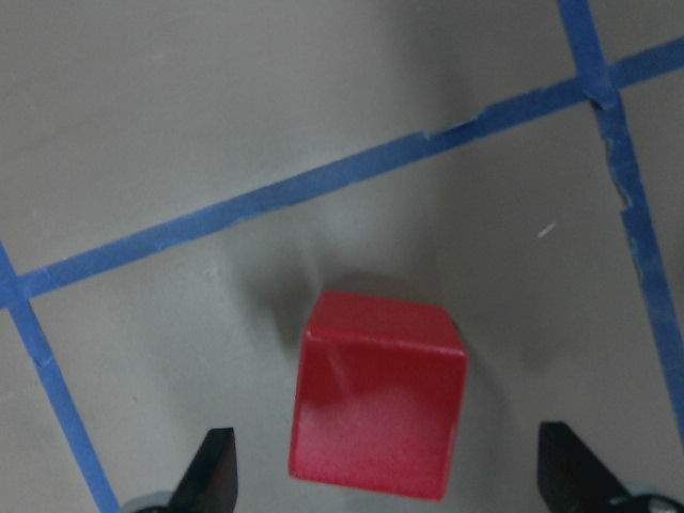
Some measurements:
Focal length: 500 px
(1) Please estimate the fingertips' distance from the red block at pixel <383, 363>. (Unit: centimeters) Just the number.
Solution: 3.1
